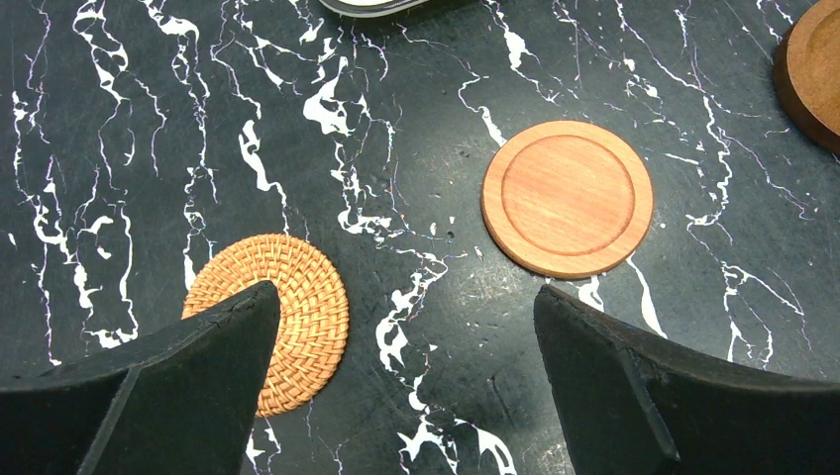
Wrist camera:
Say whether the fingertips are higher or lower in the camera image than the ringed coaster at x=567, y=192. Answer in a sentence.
In the camera image, the fingertips appear lower than the ringed coaster at x=567, y=192.
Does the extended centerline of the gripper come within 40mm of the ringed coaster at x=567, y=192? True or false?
False
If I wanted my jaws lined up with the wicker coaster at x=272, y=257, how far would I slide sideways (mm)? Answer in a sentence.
Measured left/right from the fingertips, the wicker coaster at x=272, y=257 sits 76mm left.
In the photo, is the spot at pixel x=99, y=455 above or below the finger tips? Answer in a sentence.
The spot at pixel x=99, y=455 appears below the finger tips in the photo.
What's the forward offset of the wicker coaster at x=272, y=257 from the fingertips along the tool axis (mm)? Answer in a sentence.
The approach depth from the fingertips to the wicker coaster at x=272, y=257 is about 66mm.
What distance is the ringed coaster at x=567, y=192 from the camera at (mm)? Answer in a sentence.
In camera coordinates, the ringed coaster at x=567, y=192 has a depth of 230mm.
